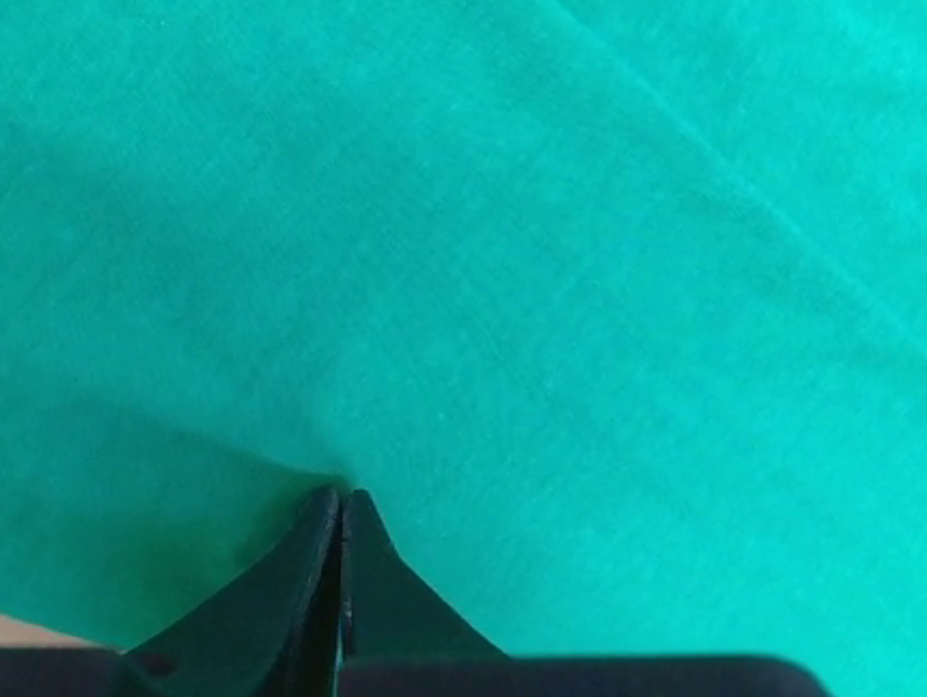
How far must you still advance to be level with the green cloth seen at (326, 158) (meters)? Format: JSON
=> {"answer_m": 0.048}
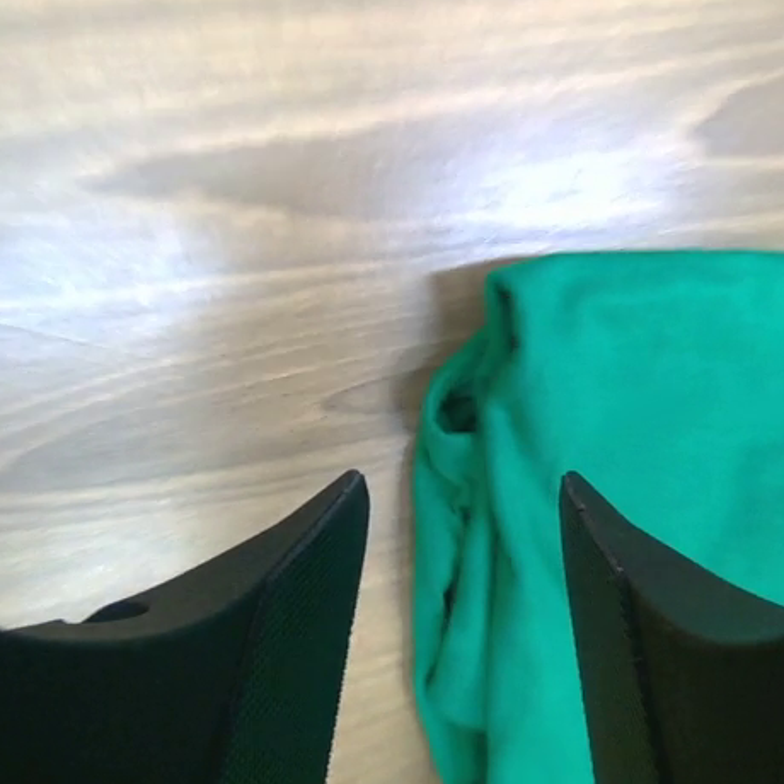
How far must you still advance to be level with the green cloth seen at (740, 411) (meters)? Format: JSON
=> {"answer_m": 0.078}
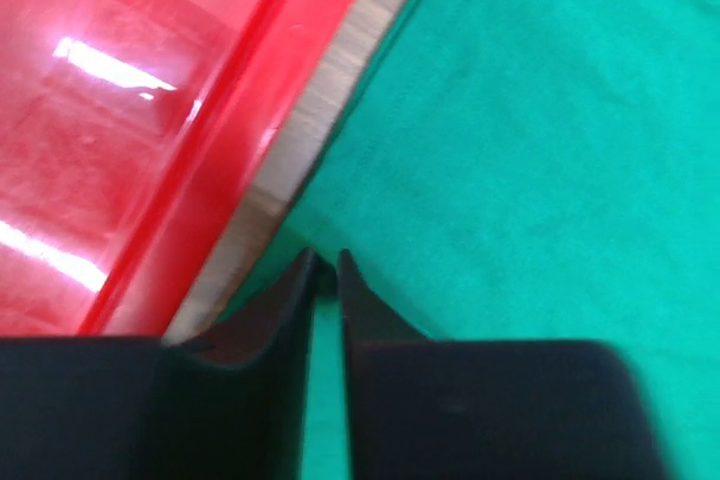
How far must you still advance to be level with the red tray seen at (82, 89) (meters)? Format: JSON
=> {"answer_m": 0.048}
